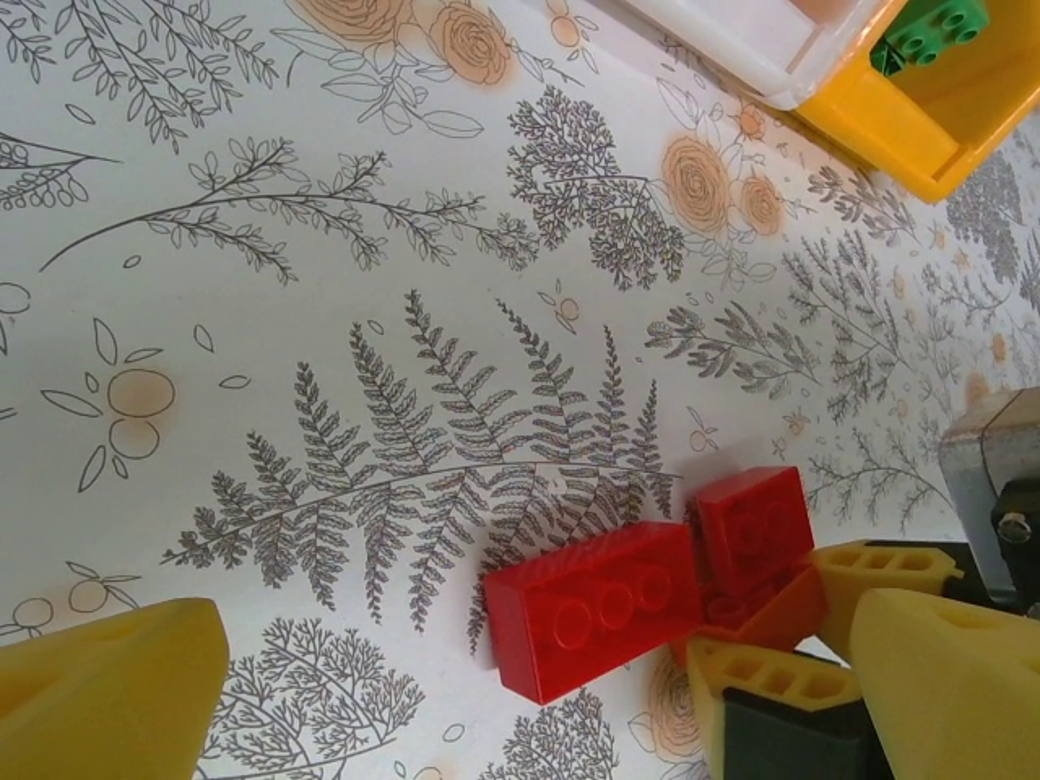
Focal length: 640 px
Q: From the camera's view, a person staring at the green brick @ <927, 28> hears 'look at the long red lego @ <576, 610>'. Which way do they turn, right or left?
A: left B: right
A: A
Q: If this scene were split into depth-ordered layers for compositing, would the layer for the green brick @ <927, 28> sit below the layer for the long red lego @ <576, 610>?
A: yes B: no
A: A
Q: Which way should a wrist camera swing, left or right, to re-center its view from the green brick @ <927, 28> to the long red lego @ <576, 610>?
A: right B: left
A: B
Q: Suppose both were swapped for identical balls at the same spots. Which ball would appear tinier, the green brick @ <927, 28> or the long red lego @ <576, 610>?
A: the long red lego B: the green brick
A: B
